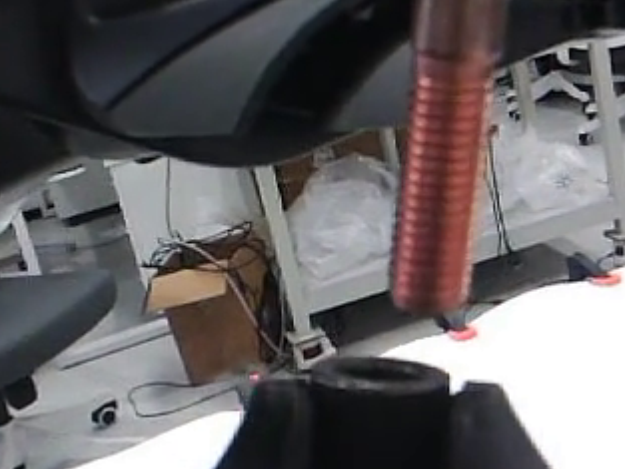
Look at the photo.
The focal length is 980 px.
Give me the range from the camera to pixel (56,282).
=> 225 centimeters
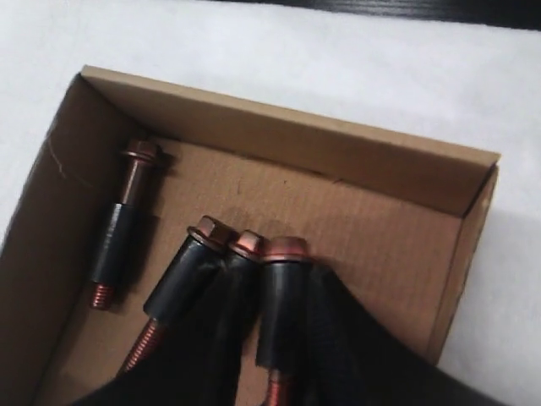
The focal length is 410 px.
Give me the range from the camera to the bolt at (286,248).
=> 15 centimeters
